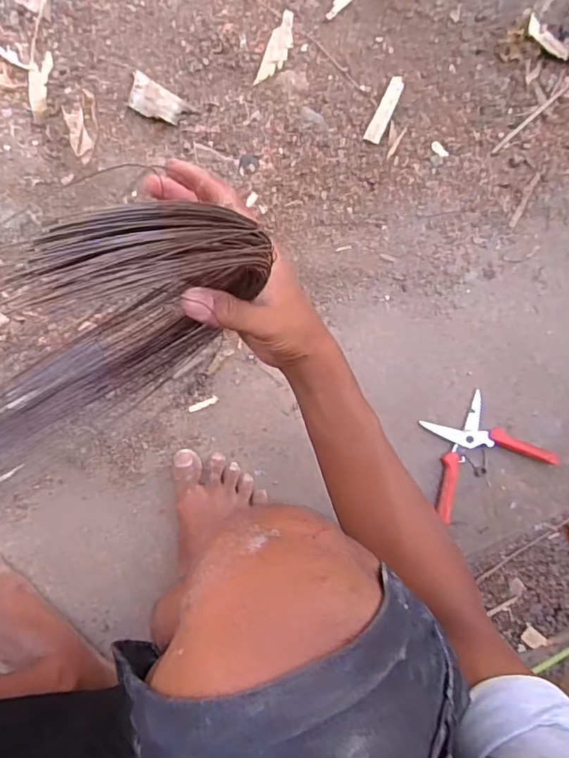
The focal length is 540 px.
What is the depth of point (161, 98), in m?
0.610
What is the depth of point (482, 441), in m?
0.666
